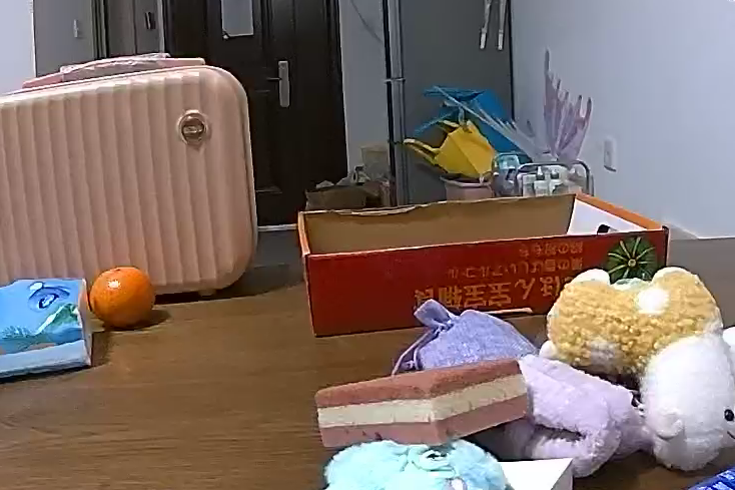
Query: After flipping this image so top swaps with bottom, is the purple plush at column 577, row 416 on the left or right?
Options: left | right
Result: right
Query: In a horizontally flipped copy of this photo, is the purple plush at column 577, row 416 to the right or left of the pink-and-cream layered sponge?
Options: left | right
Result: left
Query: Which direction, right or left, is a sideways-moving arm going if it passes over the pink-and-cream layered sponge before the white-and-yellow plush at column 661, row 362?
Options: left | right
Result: right
